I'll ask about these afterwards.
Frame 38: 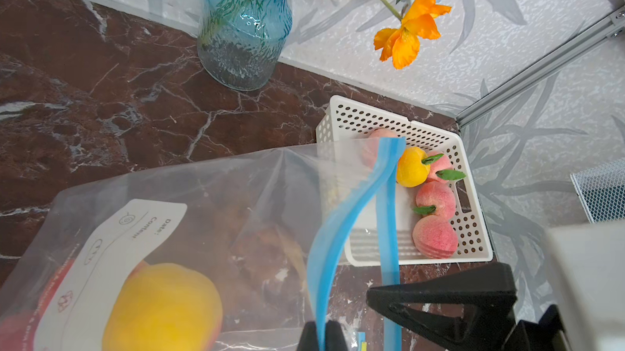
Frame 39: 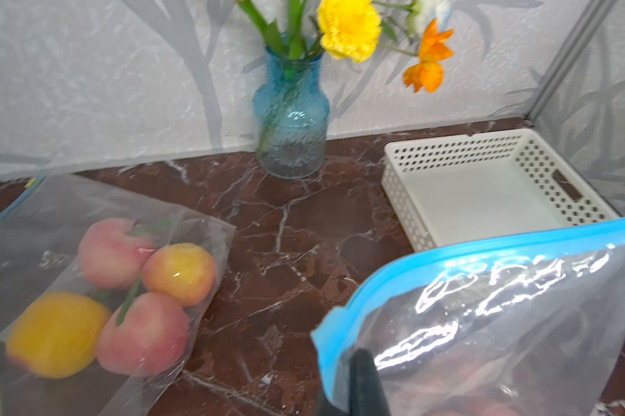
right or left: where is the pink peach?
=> left
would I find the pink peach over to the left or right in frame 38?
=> right
